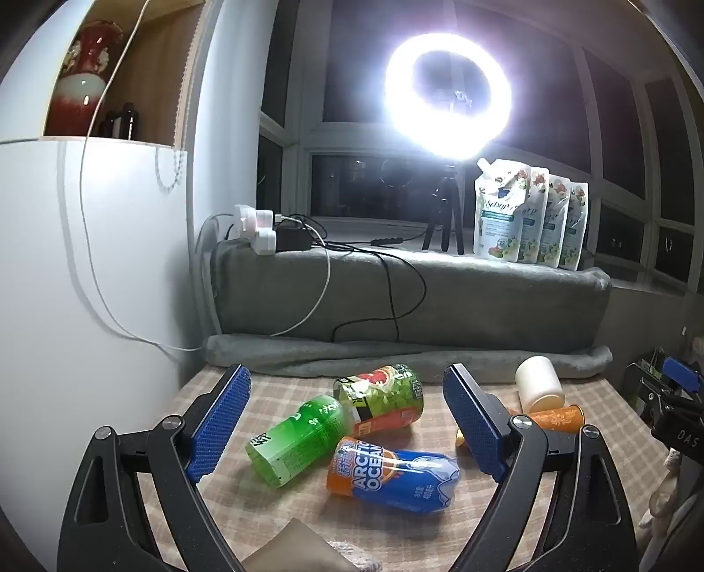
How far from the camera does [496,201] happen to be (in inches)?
19.29

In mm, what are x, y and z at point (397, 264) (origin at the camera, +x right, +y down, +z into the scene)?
(81, -45, 420)

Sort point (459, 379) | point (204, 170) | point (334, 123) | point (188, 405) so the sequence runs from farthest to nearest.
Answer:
1. point (334, 123)
2. point (204, 170)
3. point (188, 405)
4. point (459, 379)

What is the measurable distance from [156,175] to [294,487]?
47.5 centimetres

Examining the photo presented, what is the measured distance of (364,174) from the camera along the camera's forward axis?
1.12 m

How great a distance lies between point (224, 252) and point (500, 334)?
51.9cm

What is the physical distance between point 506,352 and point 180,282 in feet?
1.98

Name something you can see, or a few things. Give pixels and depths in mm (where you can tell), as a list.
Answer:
- white cabinet (83,266)
- green cup (299,440): 242 mm
- power strip (260,229): 418 mm

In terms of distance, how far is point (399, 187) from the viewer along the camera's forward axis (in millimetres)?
1132

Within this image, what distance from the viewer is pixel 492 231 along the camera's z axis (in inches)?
19.80

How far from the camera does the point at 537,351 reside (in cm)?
43.8

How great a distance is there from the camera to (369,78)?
935mm

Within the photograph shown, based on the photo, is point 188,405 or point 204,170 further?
point 204,170

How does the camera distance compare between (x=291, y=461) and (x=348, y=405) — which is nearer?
(x=291, y=461)

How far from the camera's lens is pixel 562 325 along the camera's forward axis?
0.42m

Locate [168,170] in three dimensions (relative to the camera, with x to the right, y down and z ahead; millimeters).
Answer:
(-300, -206, 350)

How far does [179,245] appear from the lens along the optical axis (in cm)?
41.9

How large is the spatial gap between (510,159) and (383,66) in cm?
72.1
